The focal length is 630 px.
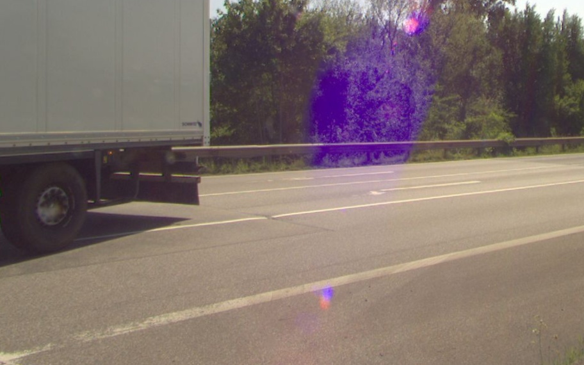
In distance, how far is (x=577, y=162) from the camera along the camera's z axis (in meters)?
22.6

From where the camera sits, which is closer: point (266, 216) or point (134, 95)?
point (134, 95)

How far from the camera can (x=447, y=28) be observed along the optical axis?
163 feet

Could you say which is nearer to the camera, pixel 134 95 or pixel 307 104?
pixel 134 95

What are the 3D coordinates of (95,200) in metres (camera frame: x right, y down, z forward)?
(-2.47, 0.20, 8.41)

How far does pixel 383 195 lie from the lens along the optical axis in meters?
13.0

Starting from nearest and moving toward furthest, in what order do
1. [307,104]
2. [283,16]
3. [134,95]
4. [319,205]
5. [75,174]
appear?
[75,174]
[134,95]
[319,205]
[283,16]
[307,104]

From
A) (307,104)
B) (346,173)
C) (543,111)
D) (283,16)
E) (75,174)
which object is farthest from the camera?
(543,111)

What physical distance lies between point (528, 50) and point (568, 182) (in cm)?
3764

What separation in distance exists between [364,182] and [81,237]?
8724mm

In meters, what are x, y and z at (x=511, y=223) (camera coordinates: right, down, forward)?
(3.33, 0.60, 9.29)

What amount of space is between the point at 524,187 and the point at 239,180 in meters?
7.07

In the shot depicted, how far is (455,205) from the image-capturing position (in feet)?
37.4

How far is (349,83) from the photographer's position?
2452 centimetres

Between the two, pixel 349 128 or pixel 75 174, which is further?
pixel 349 128

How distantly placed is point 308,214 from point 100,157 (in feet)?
11.4

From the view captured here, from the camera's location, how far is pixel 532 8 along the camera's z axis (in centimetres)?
4905

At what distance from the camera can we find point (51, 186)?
779 centimetres

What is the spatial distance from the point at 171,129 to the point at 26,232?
8.45ft

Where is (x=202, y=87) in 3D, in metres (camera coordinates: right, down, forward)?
(-1.40, -1.44, 10.03)

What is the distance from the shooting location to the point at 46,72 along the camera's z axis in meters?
7.49

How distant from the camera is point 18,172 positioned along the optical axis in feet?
25.9

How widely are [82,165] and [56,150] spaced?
914 millimetres
